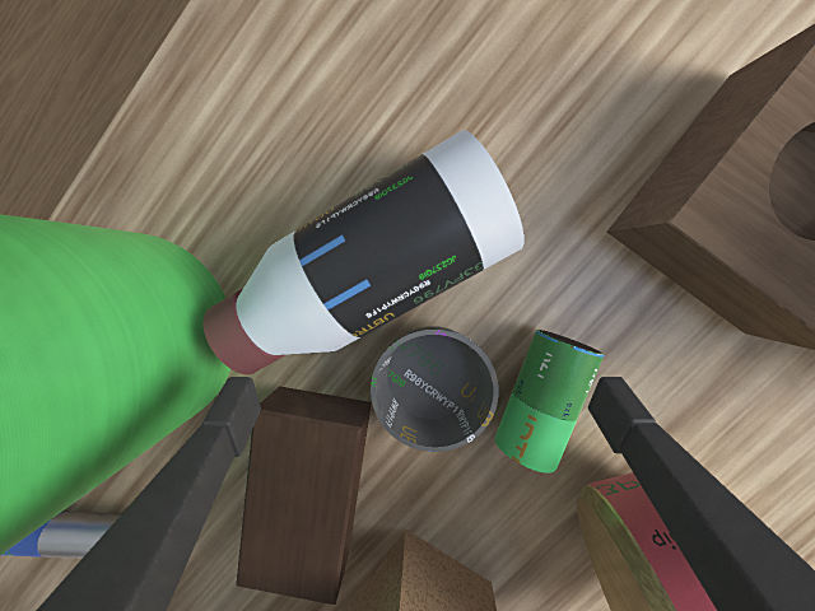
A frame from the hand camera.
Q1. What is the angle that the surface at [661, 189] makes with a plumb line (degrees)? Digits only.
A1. 0

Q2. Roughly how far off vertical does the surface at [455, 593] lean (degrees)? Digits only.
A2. 0

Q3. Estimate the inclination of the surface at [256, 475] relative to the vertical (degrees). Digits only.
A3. 89

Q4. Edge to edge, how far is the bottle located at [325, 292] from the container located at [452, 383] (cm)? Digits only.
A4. 0.8

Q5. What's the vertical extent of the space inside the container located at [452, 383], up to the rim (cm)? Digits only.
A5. 1.9

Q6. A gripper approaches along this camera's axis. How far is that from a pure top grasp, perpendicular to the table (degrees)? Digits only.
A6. 8

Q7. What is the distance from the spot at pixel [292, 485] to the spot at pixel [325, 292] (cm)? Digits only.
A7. 8.4

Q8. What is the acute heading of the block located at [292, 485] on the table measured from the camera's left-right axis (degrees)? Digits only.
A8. 81

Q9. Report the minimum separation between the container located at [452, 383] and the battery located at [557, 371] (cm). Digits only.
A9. 0.8

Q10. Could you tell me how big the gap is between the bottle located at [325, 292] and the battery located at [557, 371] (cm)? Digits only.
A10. 3.4

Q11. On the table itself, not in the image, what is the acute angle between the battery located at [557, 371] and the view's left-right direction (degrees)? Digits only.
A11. 72

